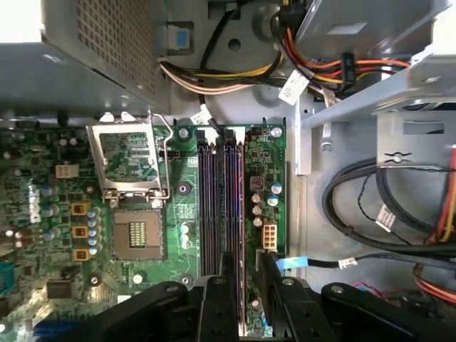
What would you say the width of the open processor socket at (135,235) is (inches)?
About 1.5 inches across.
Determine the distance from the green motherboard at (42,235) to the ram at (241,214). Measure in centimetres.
roughly 16.3 centimetres
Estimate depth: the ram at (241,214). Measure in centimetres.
21.2 centimetres, roughly.
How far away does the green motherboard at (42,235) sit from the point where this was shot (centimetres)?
About 22.7 centimetres from the camera.
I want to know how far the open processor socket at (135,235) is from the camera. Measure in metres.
I'd say 0.225 metres.
